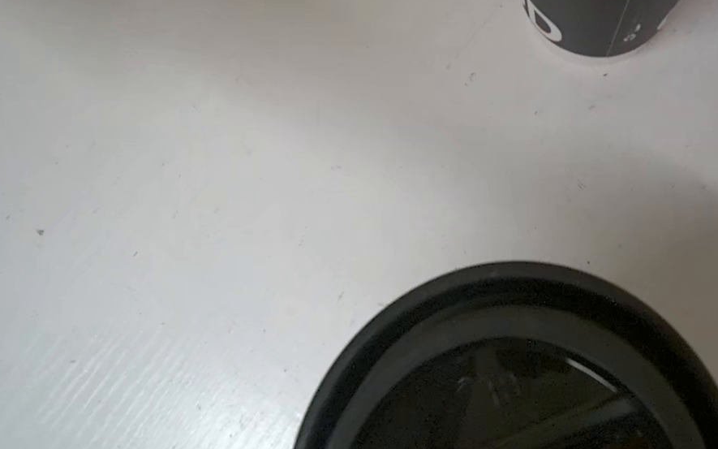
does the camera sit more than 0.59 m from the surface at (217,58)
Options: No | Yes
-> No
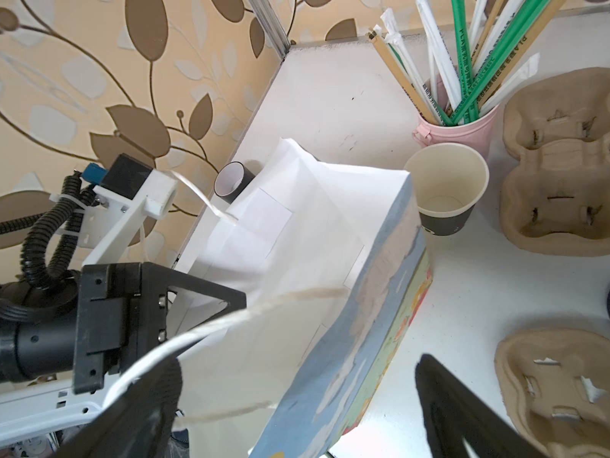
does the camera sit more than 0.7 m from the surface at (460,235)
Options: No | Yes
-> No
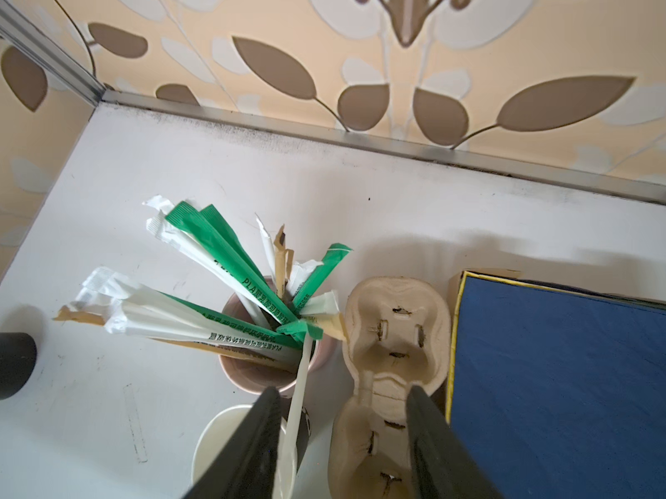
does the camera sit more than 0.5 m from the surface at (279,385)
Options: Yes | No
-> No
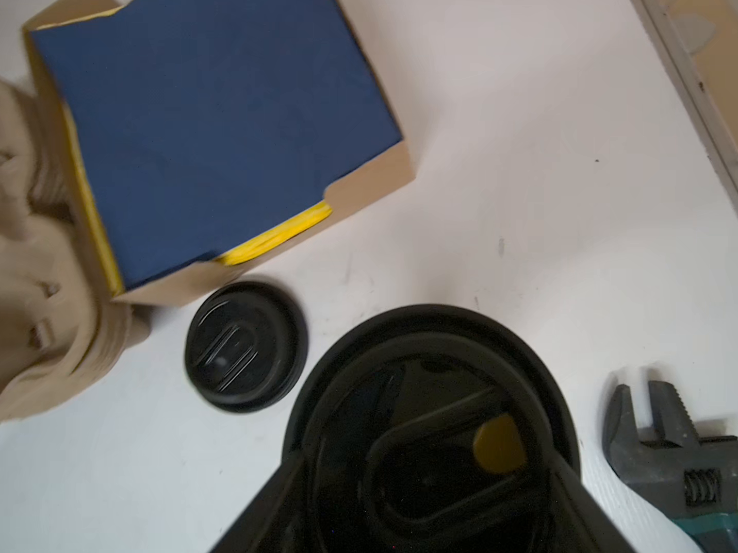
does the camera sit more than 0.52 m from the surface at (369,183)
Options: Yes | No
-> No
